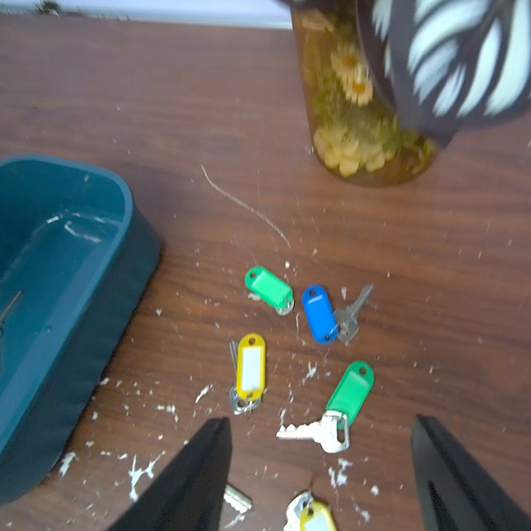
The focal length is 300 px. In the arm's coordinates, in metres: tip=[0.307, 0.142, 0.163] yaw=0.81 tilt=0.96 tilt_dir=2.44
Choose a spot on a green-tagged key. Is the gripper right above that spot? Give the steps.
Green-tagged key: pixel (273, 290)
Where the gripper would land: (326, 437)
Gap right in the picture ~ -0.045 m
Gap up in the picture ~ 0.106 m
Picture right, in the arm's axes = (cos(yaw), sin(yaw)) = (cos(0.81), sin(0.81)) = (0.689, 0.724)
Picture up, in the arm's axes = (-sin(yaw), cos(yaw)) = (-0.724, 0.689)
Move = gap right * picture right + gap up * picture up = -0.045 * (0.689, 0.724) + 0.106 * (-0.724, 0.689) = (-0.108, 0.040) m
New position = tip + move = (0.307, 0.142) + (-0.108, 0.040) = (0.199, 0.182) m
Distance to move = sqrt((-0.108)**2 + 0.040**2) = 0.115 m
Lined up (within 0.02 m)? 0.115 >= 0.02, so no
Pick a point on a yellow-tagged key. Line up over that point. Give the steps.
Yellow-tagged key: pixel (253, 346)
Where the gripper would land: (326, 437)
Gap right in the picture ~ -0.061 m
Gap up in the picture ~ 0.061 m
Picture right, in the arm's axes = (cos(yaw), sin(yaw)) = (cos(0.81), sin(0.81)) = (0.689, 0.724)
Picture up, in the arm's axes = (-sin(yaw), cos(yaw)) = (-0.724, 0.689)
Move = gap right * picture right + gap up * picture up = -0.061 * (0.689, 0.724) + 0.061 * (-0.724, 0.689) = (-0.086, -0.002) m
New position = tip + move = (0.307, 0.142) + (-0.086, -0.002) = (0.221, 0.140) m
Distance to move = sqrt((-0.086)**2 + (-0.002)**2) = 0.086 m
Lined up already (within 0.02 m)? 0.086 >= 0.02, so no
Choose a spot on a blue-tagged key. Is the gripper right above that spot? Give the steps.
Blue-tagged key: pixel (315, 298)
Where the gripper would land: (326, 437)
Gap right in the picture ~ -0.008 m
Gap up in the picture ~ 0.100 m
Picture right, in the arm's axes = (cos(yaw), sin(yaw)) = (cos(0.81), sin(0.81)) = (0.689, 0.724)
Picture up, in the arm's axes = (-sin(yaw), cos(yaw)) = (-0.724, 0.689)
Move = gap right * picture right + gap up * picture up = -0.008 * (0.689, 0.724) + 0.100 * (-0.724, 0.689) = (-0.078, 0.063) m
New position = tip + move = (0.307, 0.142) + (-0.078, 0.063) = (0.229, 0.205) m
Distance to move = sqrt((-0.078)**2 + 0.063**2) = 0.100 m
Lined up (within 0.02 m)? 0.100 >= 0.02, so no
